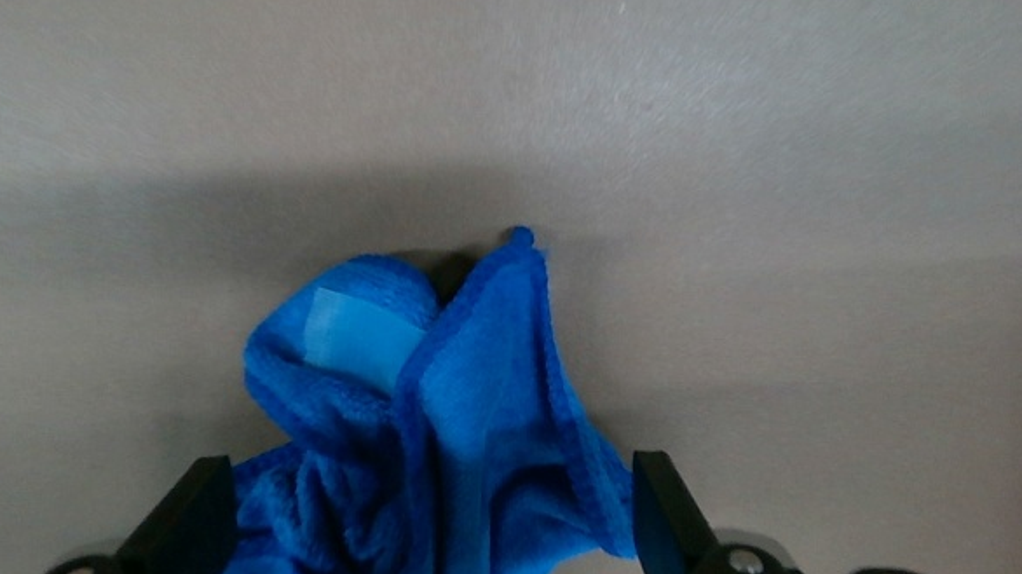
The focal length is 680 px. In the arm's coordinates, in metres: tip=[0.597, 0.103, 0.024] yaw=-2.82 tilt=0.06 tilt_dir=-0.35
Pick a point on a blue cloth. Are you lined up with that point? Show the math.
Blue cloth: at (445, 470)
Where the gripper would land: (434, 466)
Gap right in the image ≈ 0.004 m
Gap up in the image ≈ 0.007 m
Image right, in the arm's axes = (cos(yaw), sin(yaw)) = (cos(-2.82), sin(-2.82)) = (-0.949, -0.316)
Image up, in the arm's axes = (-sin(yaw), cos(yaw)) = (0.316, -0.949)
Move = gap right × image right + gap up × image up = 0.004 × (-0.949, -0.316) + 0.007 × (0.316, -0.949) = (-0.002, -0.008) m
Target = tip + move = (0.597, 0.103) + (-0.002, -0.008) = (0.595, 0.095) m
Distance to move = √((-0.002)² + (-0.008)²) = 0.008 m
Lined up (within 0.02 m)? 0.008 < 0.02, so yes
